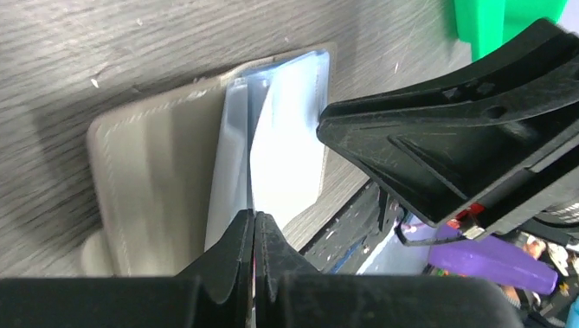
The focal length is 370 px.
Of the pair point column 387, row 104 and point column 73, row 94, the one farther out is point column 387, row 104.
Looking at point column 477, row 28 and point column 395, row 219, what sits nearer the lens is point column 477, row 28.
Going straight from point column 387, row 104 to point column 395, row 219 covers 269 mm.
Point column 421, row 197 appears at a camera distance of 206 mm.
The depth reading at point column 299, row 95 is 196 mm.
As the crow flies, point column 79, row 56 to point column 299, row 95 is 112 mm.
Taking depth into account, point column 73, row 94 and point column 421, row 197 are 172 mm apart.
